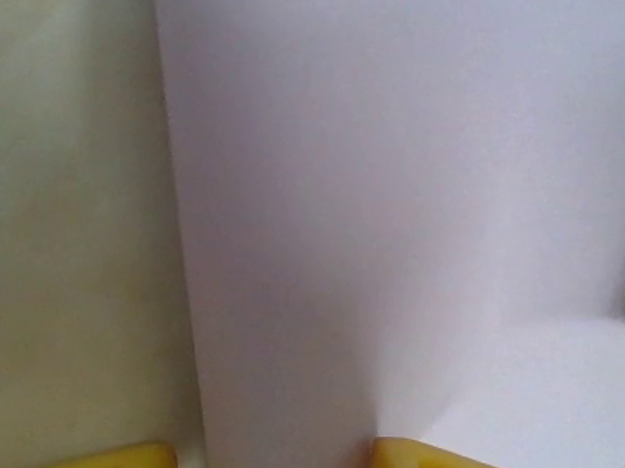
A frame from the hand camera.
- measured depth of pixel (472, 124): 91 millimeters
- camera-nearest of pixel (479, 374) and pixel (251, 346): pixel (251, 346)
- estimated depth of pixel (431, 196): 91 millimeters
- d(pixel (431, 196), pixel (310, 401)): 33 millimeters
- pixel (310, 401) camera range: 92 millimeters
